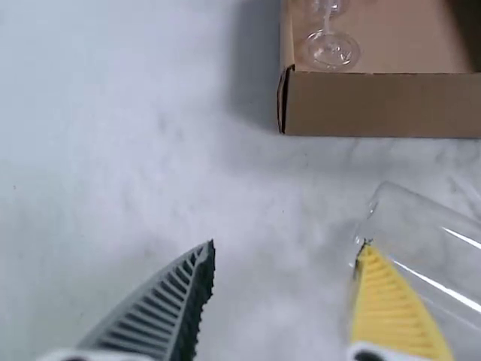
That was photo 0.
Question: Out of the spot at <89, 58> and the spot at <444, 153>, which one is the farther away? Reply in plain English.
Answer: Looking at the spot at <89, 58> and the spot at <444, 153>, the one further back is the spot at <89, 58>.

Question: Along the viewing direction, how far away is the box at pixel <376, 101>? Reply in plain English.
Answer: The box at pixel <376, 101> lies at roughly 7.3in from the camera.

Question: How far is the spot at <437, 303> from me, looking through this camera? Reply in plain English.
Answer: The spot at <437, 303> appears at a camera distance of 6.1in.

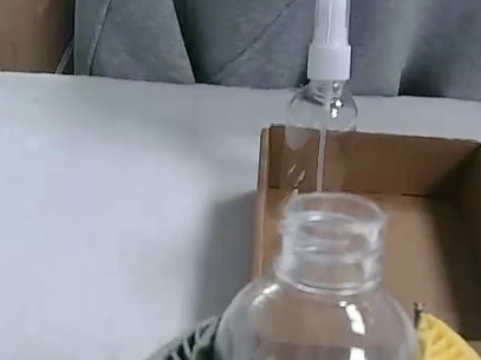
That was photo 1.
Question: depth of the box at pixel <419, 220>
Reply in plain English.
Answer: Looking through the camera, the box at pixel <419, 220> is about 16.2in away.

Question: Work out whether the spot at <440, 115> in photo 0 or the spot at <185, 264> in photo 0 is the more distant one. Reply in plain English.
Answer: Seen from the camera, of the spot at <440, 115> in photo 0 and the spot at <185, 264> in photo 0 the further one is the spot at <440, 115> in photo 0.

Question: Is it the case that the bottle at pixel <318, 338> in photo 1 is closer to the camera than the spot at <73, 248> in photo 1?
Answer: yes

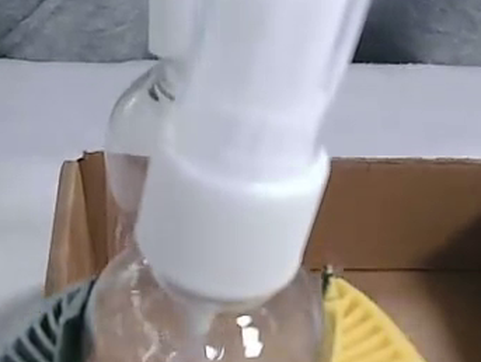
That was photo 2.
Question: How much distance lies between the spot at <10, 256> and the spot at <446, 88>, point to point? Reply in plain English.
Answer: The vector from the spot at <10, 256> to the spot at <446, 88> has a length of 12.8in.

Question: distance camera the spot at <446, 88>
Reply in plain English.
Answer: In camera coordinates, the spot at <446, 88> has a depth of 18.4in.

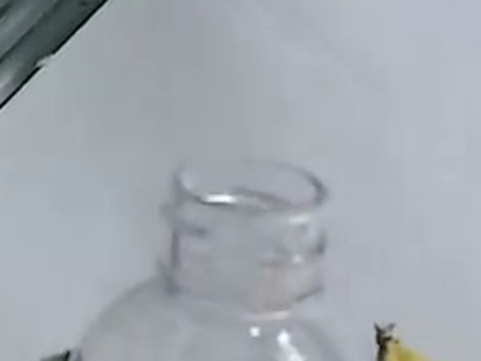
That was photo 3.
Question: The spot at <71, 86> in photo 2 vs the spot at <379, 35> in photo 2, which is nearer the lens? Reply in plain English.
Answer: Of the spot at <71, 86> in photo 2 and the spot at <379, 35> in photo 2, the lower depth value goes to the spot at <71, 86> in photo 2.

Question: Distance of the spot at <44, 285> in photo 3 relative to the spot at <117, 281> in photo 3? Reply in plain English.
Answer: The real-world distance between the spot at <117, 281> in photo 3 and the spot at <44, 285> in photo 3 is approximately 1.2in.

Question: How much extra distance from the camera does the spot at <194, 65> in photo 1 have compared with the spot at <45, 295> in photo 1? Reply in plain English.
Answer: With the spot at <45, 295> in photo 1 set to zero depth, the spot at <194, 65> in photo 1 sits at 9.1in.

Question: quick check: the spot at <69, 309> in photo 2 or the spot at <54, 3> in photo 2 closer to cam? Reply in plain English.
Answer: Weighing the spot at <69, 309> in photo 2 against the spot at <54, 3> in photo 2 for camera distance, the nearer is the spot at <69, 309> in photo 2.

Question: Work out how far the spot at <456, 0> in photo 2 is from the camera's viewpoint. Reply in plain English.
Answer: The distance from the camera to the spot at <456, 0> in photo 2 is 17.7in.

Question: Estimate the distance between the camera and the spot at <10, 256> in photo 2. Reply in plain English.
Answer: The spot at <10, 256> in photo 2 is at a depth of 11.2in.

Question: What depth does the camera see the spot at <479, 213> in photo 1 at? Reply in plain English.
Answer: The spot at <479, 213> in photo 1 appears at a camera distance of 15.2in.

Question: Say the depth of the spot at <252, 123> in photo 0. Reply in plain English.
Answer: The distance between the lens and the spot at <252, 123> in photo 0 is 8.3in.

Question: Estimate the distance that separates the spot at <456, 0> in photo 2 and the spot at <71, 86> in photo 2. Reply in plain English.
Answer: The vector from the spot at <456, 0> in photo 2 to the spot at <71, 86> in photo 2 has a length of 10.4in.

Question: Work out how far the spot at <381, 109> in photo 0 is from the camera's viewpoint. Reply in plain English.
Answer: The picture puts the spot at <381, 109> in photo 0 at a depth of 7.4in.

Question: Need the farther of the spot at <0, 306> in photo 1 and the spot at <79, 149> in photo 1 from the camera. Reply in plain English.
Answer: Between the spot at <0, 306> in photo 1 and the spot at <79, 149> in photo 1, the object deeper in the scene is the spot at <79, 149> in photo 1.

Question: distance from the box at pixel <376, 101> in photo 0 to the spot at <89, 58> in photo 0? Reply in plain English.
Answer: The distance of the box at pixel <376, 101> in photo 0 from the spot at <89, 58> in photo 0 is about 8.1in.

